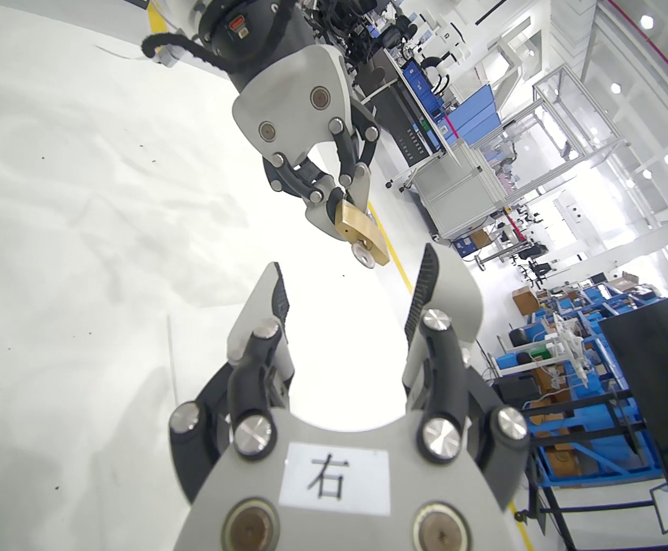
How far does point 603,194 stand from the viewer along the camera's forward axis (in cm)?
487.9

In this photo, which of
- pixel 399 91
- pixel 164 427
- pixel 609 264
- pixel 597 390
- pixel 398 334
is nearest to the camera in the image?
pixel 164 427

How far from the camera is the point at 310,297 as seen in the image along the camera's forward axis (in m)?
0.376

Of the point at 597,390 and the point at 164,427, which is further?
the point at 597,390

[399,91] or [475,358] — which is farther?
[399,91]

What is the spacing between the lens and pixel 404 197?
3.116m

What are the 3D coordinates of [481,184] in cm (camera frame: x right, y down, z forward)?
(175.4, -107.9, 286.7)

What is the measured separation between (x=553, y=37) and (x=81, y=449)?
8.143 m

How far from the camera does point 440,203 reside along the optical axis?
3.197 meters

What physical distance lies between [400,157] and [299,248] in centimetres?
398.8

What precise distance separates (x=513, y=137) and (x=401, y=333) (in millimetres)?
3390

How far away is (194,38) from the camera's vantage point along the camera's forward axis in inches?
5.11

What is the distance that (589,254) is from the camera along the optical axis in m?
5.284

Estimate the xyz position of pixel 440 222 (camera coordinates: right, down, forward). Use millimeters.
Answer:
(1410, -696, 3250)

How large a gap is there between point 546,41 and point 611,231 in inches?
168.86

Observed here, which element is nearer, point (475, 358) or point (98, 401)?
point (98, 401)

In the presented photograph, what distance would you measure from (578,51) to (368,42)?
4.366 metres

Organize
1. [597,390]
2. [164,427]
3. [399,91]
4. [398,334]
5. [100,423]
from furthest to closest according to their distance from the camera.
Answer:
1. [399,91]
2. [597,390]
3. [398,334]
4. [164,427]
5. [100,423]

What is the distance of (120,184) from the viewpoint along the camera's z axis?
0.258 m

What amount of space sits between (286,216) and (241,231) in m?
0.092

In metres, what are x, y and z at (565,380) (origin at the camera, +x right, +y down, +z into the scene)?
(2.400, 1.091, 2.471)

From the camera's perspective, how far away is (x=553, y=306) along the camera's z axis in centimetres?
535.0

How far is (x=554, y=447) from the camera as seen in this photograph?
2224 mm
